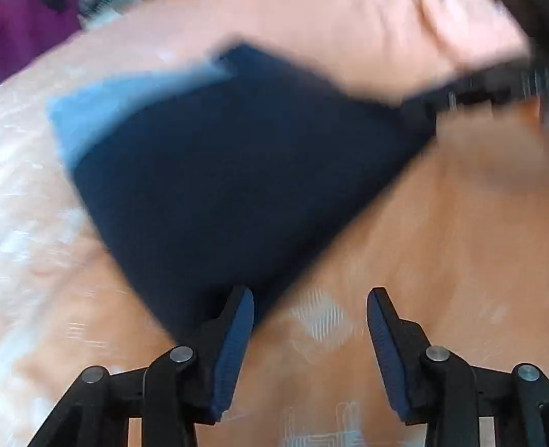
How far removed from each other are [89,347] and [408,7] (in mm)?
720

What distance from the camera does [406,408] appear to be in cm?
6.0

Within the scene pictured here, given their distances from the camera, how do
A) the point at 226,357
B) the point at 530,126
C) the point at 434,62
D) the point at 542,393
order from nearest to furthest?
the point at 542,393 < the point at 226,357 < the point at 530,126 < the point at 434,62

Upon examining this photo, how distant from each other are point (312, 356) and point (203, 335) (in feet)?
0.281

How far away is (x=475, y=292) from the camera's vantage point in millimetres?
165

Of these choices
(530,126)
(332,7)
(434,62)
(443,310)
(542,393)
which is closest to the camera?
(542,393)

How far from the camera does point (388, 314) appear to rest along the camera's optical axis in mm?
93

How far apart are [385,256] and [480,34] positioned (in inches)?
20.24

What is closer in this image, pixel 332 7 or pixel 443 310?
pixel 443 310

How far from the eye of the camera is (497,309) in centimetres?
15.6

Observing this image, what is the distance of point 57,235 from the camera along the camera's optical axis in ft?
0.752

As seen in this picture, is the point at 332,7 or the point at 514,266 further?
the point at 332,7

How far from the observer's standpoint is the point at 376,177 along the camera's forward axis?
22.6 cm

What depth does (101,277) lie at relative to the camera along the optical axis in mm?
199

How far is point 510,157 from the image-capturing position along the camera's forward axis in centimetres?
23.8

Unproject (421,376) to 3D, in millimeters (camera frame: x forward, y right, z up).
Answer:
(67, 36, -39)

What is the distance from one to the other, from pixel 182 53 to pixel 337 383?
53.2cm

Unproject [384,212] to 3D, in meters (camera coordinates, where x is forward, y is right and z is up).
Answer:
(0.209, 0.077, 0.008)

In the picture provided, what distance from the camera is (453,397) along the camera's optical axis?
0.177ft

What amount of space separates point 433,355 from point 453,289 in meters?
0.120

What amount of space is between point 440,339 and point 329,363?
6.4 centimetres

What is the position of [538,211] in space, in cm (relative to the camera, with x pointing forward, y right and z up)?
(19.9, 22.4, 0.9)

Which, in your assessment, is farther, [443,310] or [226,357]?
[443,310]
